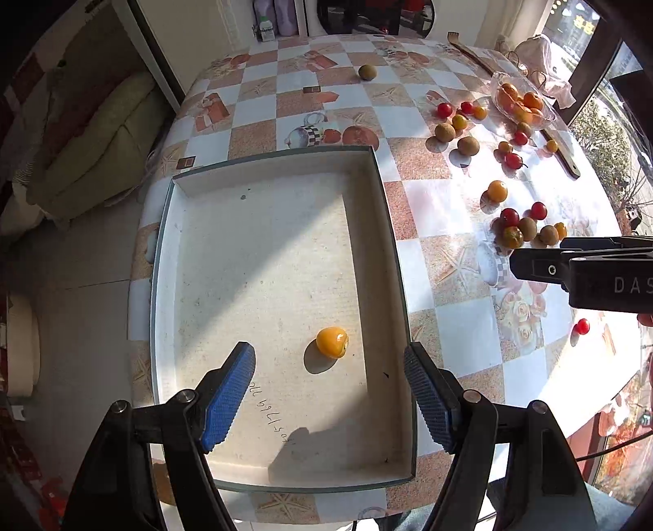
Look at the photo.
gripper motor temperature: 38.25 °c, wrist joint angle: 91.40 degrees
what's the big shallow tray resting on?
it's resting on a table covered with a checkered, seashell-patterned tablecloth.
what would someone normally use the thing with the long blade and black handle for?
it's a knife, so it's normally used for cutting food.
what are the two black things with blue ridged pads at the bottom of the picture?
they're the fingers of the gripper.
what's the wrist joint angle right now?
the wrist joint angle is 91.40 degrees.
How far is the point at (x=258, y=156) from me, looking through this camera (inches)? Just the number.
8
